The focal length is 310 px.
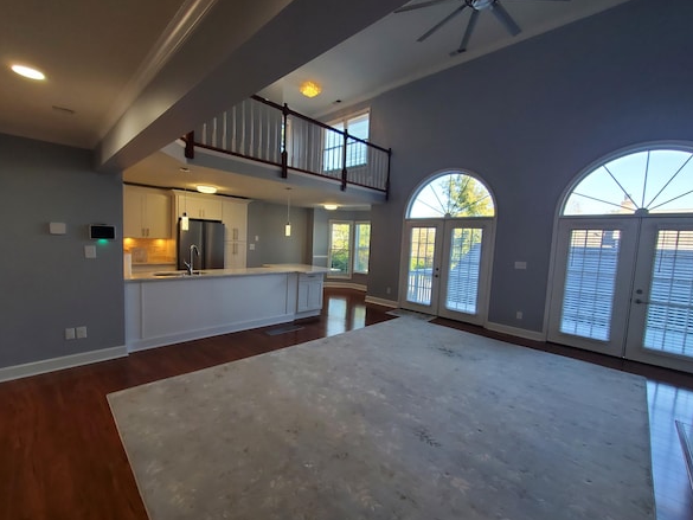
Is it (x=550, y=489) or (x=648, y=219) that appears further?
(x=648, y=219)

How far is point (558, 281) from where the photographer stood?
4.86m

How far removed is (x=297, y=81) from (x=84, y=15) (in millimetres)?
6188

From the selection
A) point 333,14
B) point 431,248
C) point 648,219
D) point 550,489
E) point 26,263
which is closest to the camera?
point 333,14

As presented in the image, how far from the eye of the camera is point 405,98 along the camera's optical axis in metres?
6.64

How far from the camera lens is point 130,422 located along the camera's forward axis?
92.4 inches

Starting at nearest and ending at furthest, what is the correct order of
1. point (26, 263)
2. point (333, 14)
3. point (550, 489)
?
1. point (333, 14)
2. point (550, 489)
3. point (26, 263)

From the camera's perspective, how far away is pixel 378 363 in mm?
3722

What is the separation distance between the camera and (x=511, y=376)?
3.58 meters

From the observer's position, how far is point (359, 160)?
25.6ft

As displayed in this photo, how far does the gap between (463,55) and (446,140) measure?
58.0 inches

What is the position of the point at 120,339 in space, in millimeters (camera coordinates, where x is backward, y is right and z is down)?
(-3555, -2689, 940)

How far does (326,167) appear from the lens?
8109 millimetres

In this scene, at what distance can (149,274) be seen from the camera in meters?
4.28

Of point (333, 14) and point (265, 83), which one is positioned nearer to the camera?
point (333, 14)

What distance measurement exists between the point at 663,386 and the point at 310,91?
7.36 metres

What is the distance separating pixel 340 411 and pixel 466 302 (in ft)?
13.0

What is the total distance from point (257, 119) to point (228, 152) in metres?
1.62

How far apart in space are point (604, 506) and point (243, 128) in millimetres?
4997

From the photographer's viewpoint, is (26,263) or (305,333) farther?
(305,333)

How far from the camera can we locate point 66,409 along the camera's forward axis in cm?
250

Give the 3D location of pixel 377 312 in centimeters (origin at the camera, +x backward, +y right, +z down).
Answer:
(-638, 63, 108)

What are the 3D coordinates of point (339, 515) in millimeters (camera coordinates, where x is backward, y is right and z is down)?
(-1661, -41, 1387)
